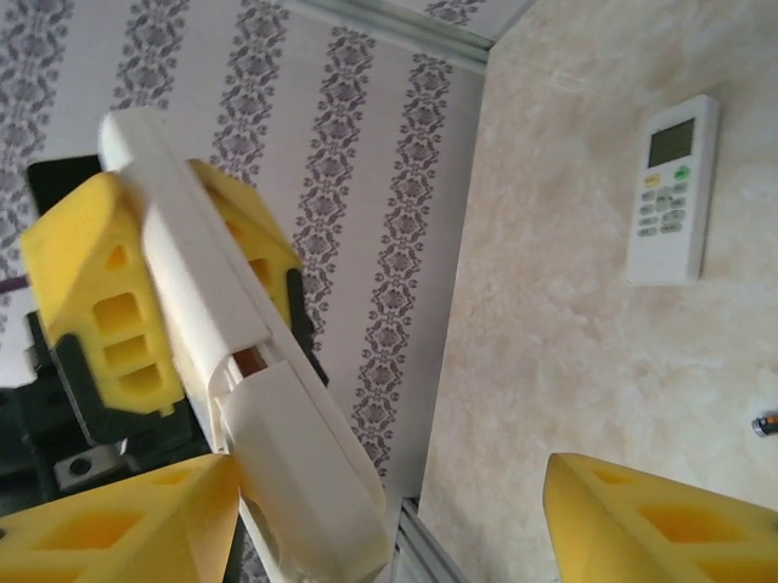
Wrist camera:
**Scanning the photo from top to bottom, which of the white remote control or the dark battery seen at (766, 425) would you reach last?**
the dark battery

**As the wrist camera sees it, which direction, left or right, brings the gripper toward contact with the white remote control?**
right

